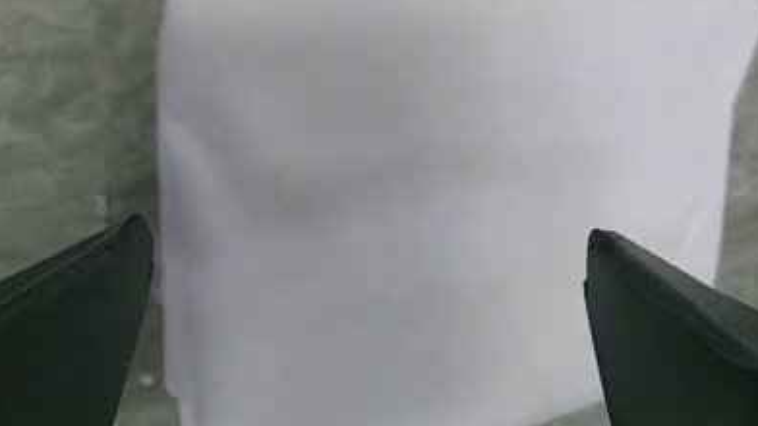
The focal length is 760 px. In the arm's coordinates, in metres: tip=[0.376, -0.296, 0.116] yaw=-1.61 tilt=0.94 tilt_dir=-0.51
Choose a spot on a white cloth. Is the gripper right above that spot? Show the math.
White cloth: pixel (439, 66)
Spot straight below the gripper: (215, 189)
Error right in the image ≈ 0.068 m
Error up in the image ≈ 0.039 m
Image right, in the arm's axes = (cos(yaw), sin(yaw)) = (cos(-1.61), sin(-1.61)) = (-0.039, -0.999)
Image up, in the arm's axes = (-sin(yaw), cos(yaw)) = (0.999, -0.039)
Move = error right × image right + error up × image up = 0.068 × (-0.039, -0.999) + 0.039 × (0.999, -0.039) = (0.036, -0.069) m
Goal = tip + move = (0.376, -0.296) + (0.036, -0.069) = (0.412, -0.365) m
Length of the move = √(0.036² + (-0.069)²) = 0.078 m
Lined up (within 0.02 m)? 0.078 ≥ 0.02, so no
